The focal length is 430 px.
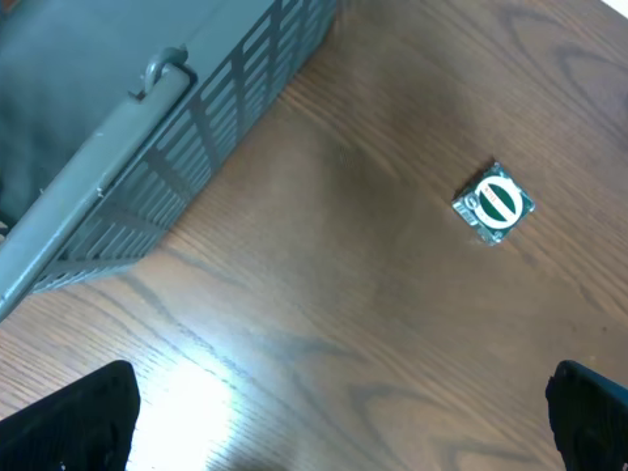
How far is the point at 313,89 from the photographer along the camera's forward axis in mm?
468

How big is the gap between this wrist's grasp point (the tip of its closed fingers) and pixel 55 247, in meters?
0.130

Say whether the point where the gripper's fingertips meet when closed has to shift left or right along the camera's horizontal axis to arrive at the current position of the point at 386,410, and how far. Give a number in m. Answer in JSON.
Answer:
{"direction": "right", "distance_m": 0.071}

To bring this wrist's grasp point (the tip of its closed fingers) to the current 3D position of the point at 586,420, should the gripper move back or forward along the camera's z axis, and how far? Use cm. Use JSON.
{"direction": "back", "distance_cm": 1.9}

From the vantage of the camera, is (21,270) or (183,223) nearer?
(21,270)

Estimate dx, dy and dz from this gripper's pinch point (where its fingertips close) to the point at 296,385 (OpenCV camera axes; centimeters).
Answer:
(-2.2, 11.7, 33.3)

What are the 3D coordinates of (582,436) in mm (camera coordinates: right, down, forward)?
(51, 38, 78)

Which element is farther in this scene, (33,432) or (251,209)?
(251,209)

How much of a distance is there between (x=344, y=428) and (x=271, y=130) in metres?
0.319

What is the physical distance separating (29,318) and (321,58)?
0.396 m

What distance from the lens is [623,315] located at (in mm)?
466

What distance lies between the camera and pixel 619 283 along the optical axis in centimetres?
47.1

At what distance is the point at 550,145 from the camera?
485mm

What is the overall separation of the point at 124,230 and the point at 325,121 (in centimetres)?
25.4

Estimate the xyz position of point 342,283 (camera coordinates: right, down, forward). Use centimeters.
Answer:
(3.0, 5.0, 44.5)

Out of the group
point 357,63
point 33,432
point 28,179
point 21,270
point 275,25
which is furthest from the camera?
point 357,63

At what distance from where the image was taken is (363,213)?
456mm

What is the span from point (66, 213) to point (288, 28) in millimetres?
194

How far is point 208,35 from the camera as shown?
19.6 cm

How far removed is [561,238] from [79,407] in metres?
0.512

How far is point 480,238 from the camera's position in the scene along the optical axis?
0.464 m

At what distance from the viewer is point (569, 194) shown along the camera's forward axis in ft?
1.572

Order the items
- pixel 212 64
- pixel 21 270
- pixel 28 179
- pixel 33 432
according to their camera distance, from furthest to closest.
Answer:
1. pixel 28 179
2. pixel 212 64
3. pixel 21 270
4. pixel 33 432

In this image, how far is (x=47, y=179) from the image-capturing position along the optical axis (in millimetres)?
422

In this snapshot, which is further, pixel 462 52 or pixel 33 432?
pixel 462 52

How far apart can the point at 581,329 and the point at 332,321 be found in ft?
0.932

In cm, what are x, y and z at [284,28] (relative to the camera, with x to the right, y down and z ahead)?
(-1.9, -13.7, 28.0)
